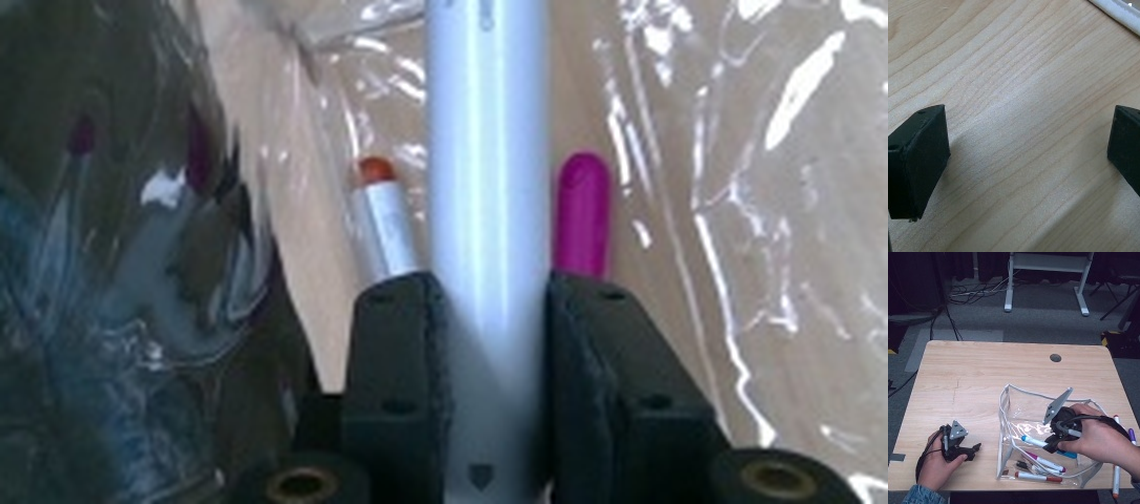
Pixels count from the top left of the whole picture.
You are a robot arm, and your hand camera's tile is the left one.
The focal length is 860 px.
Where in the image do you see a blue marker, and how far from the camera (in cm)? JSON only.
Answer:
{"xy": [485, 108], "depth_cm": 11.7}

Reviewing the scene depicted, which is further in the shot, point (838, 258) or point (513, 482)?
point (838, 258)

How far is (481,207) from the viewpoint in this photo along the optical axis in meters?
0.11

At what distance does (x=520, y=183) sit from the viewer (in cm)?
11.6

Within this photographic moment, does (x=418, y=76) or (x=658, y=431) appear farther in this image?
(x=418, y=76)

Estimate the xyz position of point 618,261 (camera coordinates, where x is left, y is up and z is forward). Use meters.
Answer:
(-0.054, -0.003, 0.268)

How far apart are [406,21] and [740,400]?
0.16 metres

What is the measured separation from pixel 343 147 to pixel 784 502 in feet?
0.74

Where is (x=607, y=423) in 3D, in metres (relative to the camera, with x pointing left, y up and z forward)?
(-0.015, -0.016, 0.081)

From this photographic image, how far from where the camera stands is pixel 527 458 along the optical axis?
0.352 ft

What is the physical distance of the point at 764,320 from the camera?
26.3 cm

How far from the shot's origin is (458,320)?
4.37 inches

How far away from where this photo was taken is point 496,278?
0.11 metres

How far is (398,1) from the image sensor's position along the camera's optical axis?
0.914 ft

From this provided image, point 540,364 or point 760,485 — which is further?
point 540,364

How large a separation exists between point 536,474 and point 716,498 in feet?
0.13

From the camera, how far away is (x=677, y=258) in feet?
0.88
